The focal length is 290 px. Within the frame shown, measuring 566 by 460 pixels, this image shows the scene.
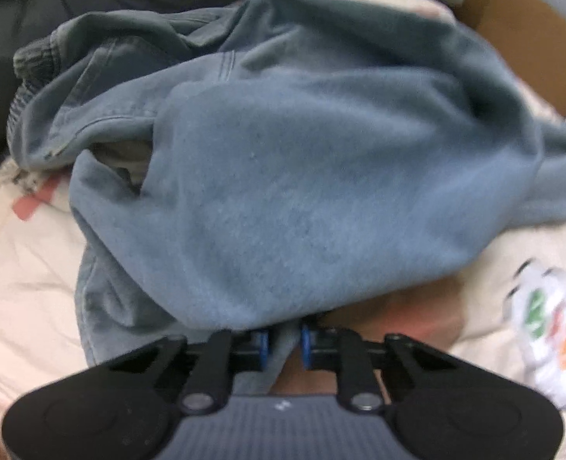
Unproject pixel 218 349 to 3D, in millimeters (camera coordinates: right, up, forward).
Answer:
(-20, -38, 84)

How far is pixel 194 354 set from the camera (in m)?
0.087

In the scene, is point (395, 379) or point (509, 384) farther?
point (395, 379)

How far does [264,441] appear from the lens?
0.149 ft

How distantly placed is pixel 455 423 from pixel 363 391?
0.081ft

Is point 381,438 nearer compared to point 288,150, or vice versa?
point 381,438

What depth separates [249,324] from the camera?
105 mm

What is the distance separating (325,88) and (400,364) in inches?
5.05

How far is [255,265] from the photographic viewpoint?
0.364 ft

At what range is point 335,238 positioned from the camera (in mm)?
115

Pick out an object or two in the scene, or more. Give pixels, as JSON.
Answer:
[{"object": "brown headboard", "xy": [530, 33]}, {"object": "printed quilt", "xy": [25, 255]}]

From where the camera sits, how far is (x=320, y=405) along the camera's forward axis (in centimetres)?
5.7

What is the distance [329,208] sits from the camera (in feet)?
0.396

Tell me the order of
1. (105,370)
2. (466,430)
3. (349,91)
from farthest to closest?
(349,91), (105,370), (466,430)

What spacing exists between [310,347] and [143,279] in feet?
0.252

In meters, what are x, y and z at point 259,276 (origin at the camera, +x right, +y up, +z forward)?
(-0.009, -0.018, 0.109)

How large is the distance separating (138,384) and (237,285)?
2.23 inches

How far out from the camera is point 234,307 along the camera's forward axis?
10.7cm
